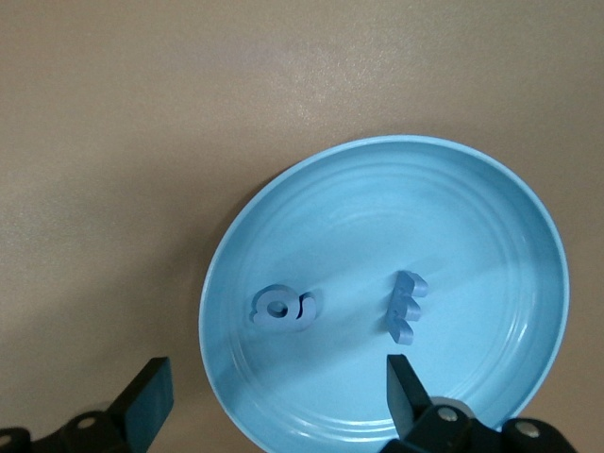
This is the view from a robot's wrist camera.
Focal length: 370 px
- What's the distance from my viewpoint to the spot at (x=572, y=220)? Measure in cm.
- Around 21.1 centimetres
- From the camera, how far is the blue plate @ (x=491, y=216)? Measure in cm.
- Around 19.7 centimetres
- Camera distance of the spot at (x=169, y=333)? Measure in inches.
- Around 8.1 inches
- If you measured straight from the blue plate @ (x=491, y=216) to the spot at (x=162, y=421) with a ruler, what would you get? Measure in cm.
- Around 18.4 centimetres
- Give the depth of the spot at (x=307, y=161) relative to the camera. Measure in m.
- Around 0.166 metres
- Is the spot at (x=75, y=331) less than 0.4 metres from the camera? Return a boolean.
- True
